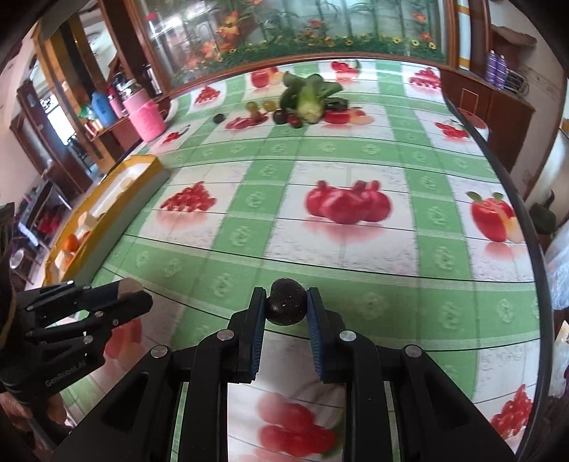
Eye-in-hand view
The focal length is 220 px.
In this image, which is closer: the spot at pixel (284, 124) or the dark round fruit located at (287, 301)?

dark round fruit located at (287, 301)

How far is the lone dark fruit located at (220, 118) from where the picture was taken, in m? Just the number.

0.395

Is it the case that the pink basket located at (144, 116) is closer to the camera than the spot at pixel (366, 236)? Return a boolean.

false

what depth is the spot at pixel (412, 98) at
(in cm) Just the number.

33.1

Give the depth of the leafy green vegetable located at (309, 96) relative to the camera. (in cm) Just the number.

30.0

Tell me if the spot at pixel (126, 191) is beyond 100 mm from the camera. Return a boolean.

true

